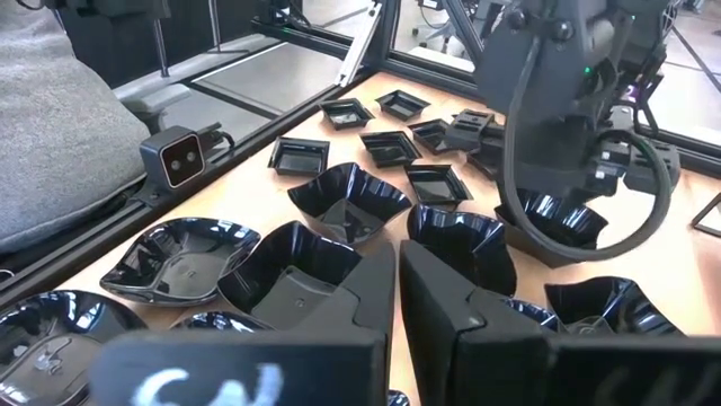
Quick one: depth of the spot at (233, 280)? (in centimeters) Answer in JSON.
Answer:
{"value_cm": 25.6}
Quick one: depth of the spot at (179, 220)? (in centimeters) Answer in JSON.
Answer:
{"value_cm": 29.0}
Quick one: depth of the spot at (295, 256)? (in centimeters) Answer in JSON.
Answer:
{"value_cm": 29.9}
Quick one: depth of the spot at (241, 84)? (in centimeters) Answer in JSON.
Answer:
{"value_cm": 219.0}
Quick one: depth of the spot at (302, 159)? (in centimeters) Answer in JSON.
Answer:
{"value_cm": 41.0}
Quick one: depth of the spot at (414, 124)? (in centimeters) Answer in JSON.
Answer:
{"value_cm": 49.5}
